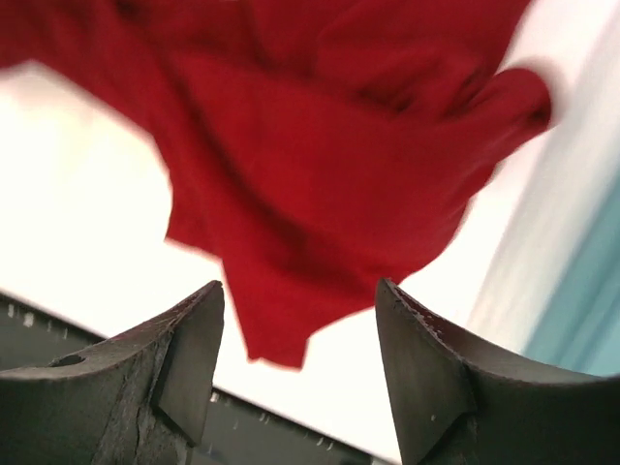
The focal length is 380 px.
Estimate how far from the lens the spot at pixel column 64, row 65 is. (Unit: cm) I'd say 27 cm.
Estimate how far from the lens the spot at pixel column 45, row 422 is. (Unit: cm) I'd say 5 cm.
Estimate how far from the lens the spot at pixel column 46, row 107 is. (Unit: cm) I'd say 29 cm.
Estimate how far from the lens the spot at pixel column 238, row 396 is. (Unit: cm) I'd say 34 cm.
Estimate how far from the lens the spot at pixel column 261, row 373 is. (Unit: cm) I'd say 33 cm.
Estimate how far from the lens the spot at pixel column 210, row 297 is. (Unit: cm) I'd say 12 cm.
